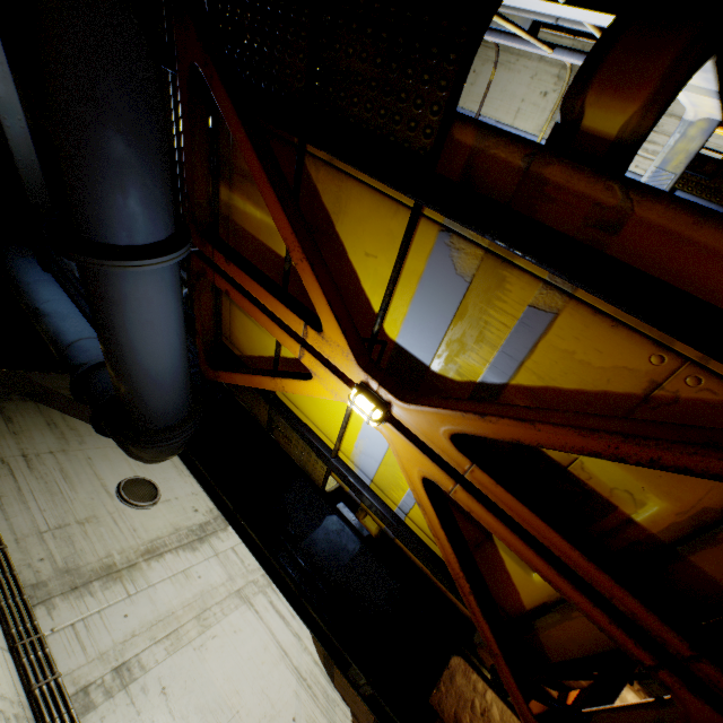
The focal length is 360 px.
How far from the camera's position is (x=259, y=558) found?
3004 mm

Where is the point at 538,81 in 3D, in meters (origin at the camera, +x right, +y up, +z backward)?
(4.02, 6.36, -8.23)

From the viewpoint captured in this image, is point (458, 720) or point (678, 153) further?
point (678, 153)

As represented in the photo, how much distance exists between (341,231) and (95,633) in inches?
259

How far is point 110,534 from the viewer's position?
20.7 feet

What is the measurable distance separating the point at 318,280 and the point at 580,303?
1040mm

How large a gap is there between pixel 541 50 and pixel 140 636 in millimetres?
8236

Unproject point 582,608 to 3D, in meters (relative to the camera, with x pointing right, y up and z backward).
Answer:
(0.82, -0.91, -1.34)

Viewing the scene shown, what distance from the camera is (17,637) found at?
4430 millimetres

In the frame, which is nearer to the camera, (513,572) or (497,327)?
(497,327)

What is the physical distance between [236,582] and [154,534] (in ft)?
5.95

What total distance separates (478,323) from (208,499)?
28.8 feet

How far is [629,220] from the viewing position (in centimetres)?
96

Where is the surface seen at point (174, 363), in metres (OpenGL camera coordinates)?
(-1.24, -0.01, -2.40)

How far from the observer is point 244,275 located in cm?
204

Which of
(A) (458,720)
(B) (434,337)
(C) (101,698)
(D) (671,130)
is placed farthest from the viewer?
(D) (671,130)

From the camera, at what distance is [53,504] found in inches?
243

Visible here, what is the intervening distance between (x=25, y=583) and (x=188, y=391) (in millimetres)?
4975

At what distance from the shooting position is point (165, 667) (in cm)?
518

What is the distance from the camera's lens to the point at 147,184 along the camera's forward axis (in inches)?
65.1

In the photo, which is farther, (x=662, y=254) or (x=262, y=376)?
(x=262, y=376)

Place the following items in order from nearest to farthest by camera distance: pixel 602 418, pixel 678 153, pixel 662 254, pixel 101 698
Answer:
pixel 662 254 < pixel 602 418 < pixel 678 153 < pixel 101 698

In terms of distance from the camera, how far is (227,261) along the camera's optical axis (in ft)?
6.91
